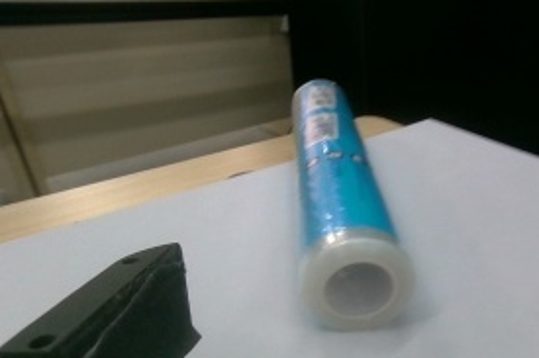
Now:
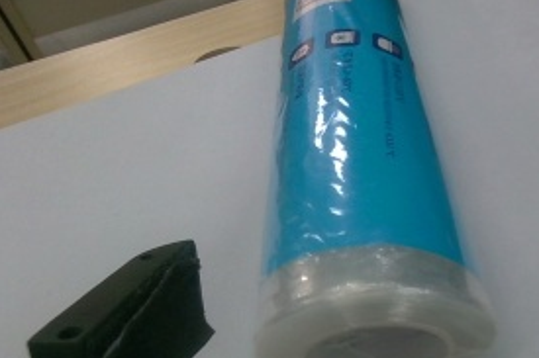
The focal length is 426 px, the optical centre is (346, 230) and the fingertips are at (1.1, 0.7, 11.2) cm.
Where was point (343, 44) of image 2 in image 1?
[335, 158]
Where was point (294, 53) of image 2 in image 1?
[308, 163]
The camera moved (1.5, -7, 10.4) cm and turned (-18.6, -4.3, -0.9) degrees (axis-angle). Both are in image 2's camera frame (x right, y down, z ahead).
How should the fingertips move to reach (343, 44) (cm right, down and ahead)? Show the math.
Same point in image 1: (335, 158)
Lens distortion: too large to triangulate
Depth ≈ 14.6 cm
Right of the camera = (x - centre x) · depth / focal length = (343 - 346) · 14.6 / 426 = -0.1 cm
Down from the camera = (y - centre y) · depth / focal length = (44 - 230) · 14.6 / 426 = -6.4 cm
From the fingertips = (right, down, depth) - fingertips = (-0.1, -6.4, 14.6) - (1.1, 0.7, 11.2) = (-1.2, -7.1, 3.4) cm
Between the fingers? no
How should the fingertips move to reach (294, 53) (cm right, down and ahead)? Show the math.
Same point in image 1: (308, 163)
Lens distortion: small
Corrected for the turn = (308, 163) rotated by (18.6, 4.3, 0.9) degrees = (340, 8)
Shift in x = 340 - 294 = 46 px
Pixels from centre = 340 - 346 = -6 px
Depth = (focal length · move right - pixels from centre · move ahead) / shift = (426 · 1.5 - (-6) · 10.4) / 46 = (639 - (-62.4)) / 46 = 701.4 / 46 = 15.2 cm
Right of the camera = (x - centre x) · depth / focal length = (294 - 346) · 15.2 / 426 = -1.9 cm
Down from the camera = (y - centre y) · depth / focal length = (53 - 230) · 15.2 / 426 = -6.3 cm
From the fingertips = (right, down, depth) - fingertips = (-1.9, -6.3, 15.2) - (1.1, 0.7, 11.2) = (-3.0, -7.0, 4.0) cm
Between the fingers? no
